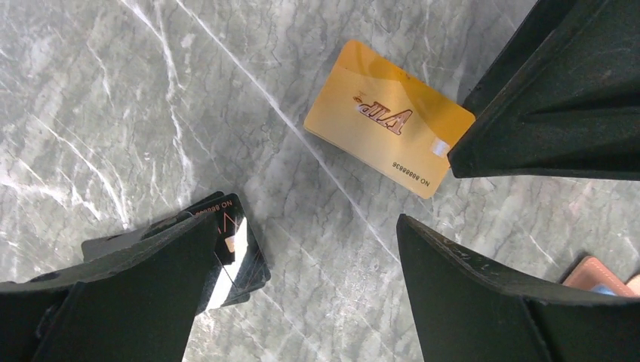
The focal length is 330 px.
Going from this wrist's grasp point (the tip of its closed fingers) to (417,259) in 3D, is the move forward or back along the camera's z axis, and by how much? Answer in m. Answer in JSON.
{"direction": "back", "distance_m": 0.031}

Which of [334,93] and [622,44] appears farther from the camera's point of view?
[334,93]

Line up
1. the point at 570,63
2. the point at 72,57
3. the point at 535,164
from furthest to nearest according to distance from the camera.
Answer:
the point at 72,57 → the point at 535,164 → the point at 570,63

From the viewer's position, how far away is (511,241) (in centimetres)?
20.8

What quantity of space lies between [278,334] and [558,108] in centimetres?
18.1

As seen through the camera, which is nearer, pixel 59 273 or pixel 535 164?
pixel 59 273

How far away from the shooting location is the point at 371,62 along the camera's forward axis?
0.178 metres

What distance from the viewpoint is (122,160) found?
17.9cm

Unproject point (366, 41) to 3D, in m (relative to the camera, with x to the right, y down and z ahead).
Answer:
(0.027, -0.081, 0.186)

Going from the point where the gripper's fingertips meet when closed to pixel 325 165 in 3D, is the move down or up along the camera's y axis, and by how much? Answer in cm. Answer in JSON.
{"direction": "up", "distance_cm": 2.8}

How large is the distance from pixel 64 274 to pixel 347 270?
147 millimetres

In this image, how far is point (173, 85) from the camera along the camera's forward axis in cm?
17.8

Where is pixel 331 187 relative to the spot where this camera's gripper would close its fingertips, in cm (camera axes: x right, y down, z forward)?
(1.3, -1.5, 4.3)

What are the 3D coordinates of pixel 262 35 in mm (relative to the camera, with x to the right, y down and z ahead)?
(-32, -82, 180)

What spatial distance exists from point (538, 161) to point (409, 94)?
0.079m

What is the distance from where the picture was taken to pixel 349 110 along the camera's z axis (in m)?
0.180

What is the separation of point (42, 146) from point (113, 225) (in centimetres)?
5.5

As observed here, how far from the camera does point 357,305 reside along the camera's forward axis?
0.201 m

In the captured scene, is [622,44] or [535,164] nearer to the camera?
[622,44]

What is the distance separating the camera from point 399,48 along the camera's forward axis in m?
0.188

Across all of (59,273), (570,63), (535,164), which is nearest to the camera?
(59,273)

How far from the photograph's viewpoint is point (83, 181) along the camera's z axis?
0.178m

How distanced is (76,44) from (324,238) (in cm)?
17.1

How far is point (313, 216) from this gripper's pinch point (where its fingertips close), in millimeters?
44

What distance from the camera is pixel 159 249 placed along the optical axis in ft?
0.320

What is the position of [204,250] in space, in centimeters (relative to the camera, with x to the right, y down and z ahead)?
(-4.7, 2.8, 13.4)

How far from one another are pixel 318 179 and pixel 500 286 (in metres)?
0.129
